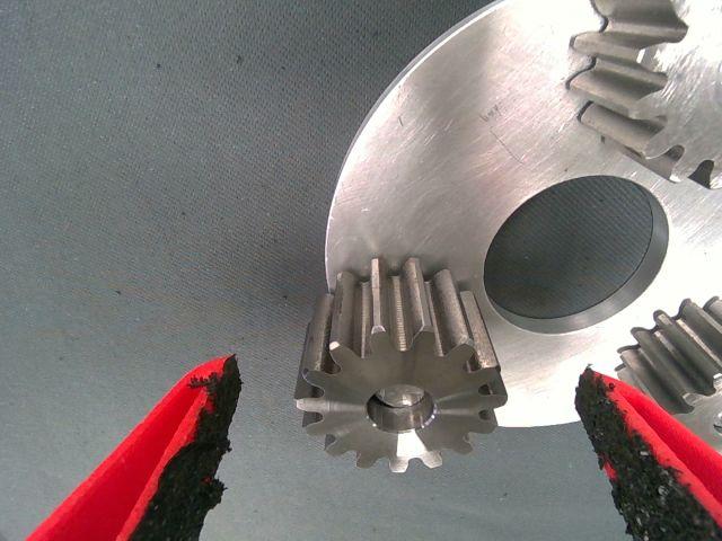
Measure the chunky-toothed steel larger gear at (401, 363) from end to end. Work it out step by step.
Actual span ≈ 4.6 cm
Edges: (296, 399), (487, 335)
Span in pixels = √((487 - 296)² + (399 - 335)²) = 201 px
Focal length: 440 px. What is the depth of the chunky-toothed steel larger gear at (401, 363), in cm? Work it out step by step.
Depth = focal length · actual span / span in pixels = 440 · 4.6 / 201 = 10.1 cm
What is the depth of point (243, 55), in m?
0.098
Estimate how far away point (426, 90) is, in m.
0.091
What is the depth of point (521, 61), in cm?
8.7
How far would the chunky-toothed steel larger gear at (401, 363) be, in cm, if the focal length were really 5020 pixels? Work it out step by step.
Depth = focal length · actual span / span in pixels = 5020 · 4.6 / 201 = 114.9 cm
